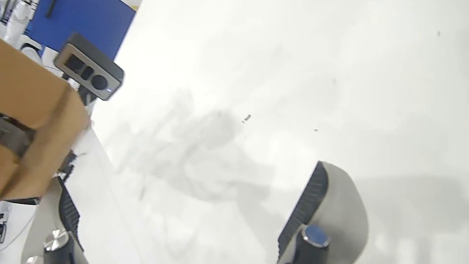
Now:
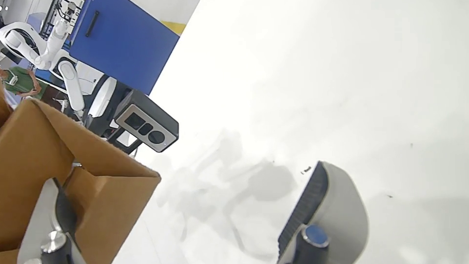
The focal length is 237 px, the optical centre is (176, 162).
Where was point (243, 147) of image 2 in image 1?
[194, 102]
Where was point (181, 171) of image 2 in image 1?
[140, 135]
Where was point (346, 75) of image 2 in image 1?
[283, 21]
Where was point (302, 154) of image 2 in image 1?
[244, 100]
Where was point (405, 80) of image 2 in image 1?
[331, 18]
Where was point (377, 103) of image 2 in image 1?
[308, 42]
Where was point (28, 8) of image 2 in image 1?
out of view
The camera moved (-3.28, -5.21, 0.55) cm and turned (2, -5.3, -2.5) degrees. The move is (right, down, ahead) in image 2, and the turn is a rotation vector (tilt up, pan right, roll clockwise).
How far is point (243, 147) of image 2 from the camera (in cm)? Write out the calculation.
Same point in image 1: (194, 102)
Lens distortion: small
Without the rotation = (194, 102) rotated by (-2, 5.3, 2.5) degrees = (218, 111)
Shift in y = 111 - 147 = -36 px
Pixels from centre = 111 - 162 = -51 px
Depth = (focal length × move down - pixels from centre × move ahead) / shift = (237 × (-5.21) - (-51) × 0.55) / (-36) = (-1234.77 - (-28.05)) / (-36) = -1206.72 / (-36) = 33.5 cm
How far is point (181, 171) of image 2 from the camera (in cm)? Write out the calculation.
Same point in image 1: (140, 135)
Lens distortion: small
Without the rotation = (140, 135) rotated by (-2, 5.3, 2.5) degrees = (163, 143)
Shift in y = 143 - 171 = -28 px
Pixels from centre = 143 - 162 = -19 px
Depth = (focal length × move down - pixels from centre × move ahead) / shift = (237 × (-5.21) - (-19) × 0.55) / (-28) = (-1234.77 - (-10.45)) / (-28) = -1224.32 / (-28) = 43.7 cm
